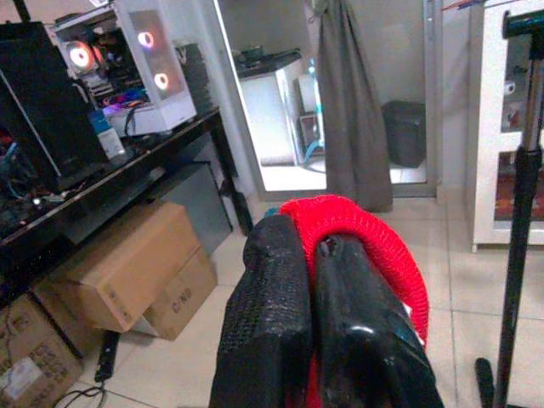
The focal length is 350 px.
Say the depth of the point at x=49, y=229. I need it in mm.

approximately 866 millimetres

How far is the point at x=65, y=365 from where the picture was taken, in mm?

approximately 1147 millimetres

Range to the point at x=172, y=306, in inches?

approximately 48.6 inches

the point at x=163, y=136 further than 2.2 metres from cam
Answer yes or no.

no

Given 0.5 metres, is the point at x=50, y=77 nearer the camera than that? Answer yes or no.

no

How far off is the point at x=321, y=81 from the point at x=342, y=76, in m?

approximately 0.084 metres

